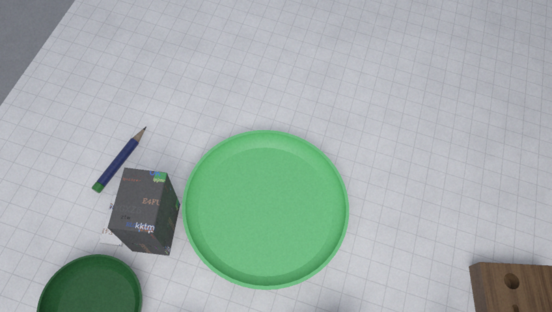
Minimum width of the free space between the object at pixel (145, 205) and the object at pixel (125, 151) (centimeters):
4 cm
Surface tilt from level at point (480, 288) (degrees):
89°
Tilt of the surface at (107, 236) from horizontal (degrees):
0°
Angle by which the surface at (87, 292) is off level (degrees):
0°
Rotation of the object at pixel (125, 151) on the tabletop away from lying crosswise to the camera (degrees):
61°
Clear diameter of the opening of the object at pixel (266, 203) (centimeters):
16 cm
